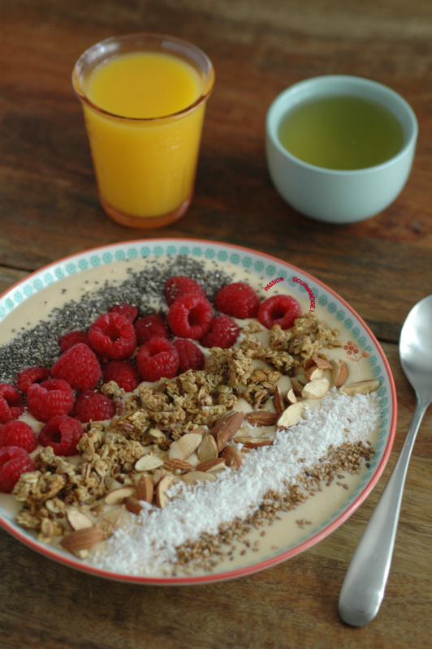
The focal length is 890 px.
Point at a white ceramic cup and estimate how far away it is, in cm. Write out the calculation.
Location: (337, 182)
Edges: (332, 75), (343, 221)
Apparent size = √((343 - 332)² + (221 - 75)²) = 146 px
Real size ≈ 7.9 cm
Distance from the camera = focal length · real size / apparent size = 890 · 7.9 / 146 = 48.2 cm
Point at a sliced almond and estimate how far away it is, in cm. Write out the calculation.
Location: (82, 539)
Edges: (61, 545), (103, 533)
Apparent size = √((103 - 61)² + (545 - 533)²) = 44 px
Real size ≈ 1.8 cm
Distance from the camera = focal length · real size / apparent size = 890 · 1.8 / 44 = 36.4 cm
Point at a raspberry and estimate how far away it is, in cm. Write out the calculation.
Location: (78, 367)
Edges: (56, 360), (100, 376)
Apparent size = √((100 - 56)² + (376 - 360)²) = 47 px
Real size ≈ 2.1 cm
Distance from the camera = focal length · real size / apparent size = 890 · 2.1 / 47 = 39.8 cm
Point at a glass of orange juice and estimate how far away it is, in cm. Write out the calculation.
Location: (144, 123)
Edges: (142, 34), (147, 227)
Apparent size = √((147 - 142)² + (227 - 34)²) = 193 px
Real size ≈ 10.2 cm
Distance from the camera = focal length · real size / apparent size = 890 · 10.2 / 193 = 47.0 cm
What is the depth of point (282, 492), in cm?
37.6
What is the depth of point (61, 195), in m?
0.52
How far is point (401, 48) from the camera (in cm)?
60.8
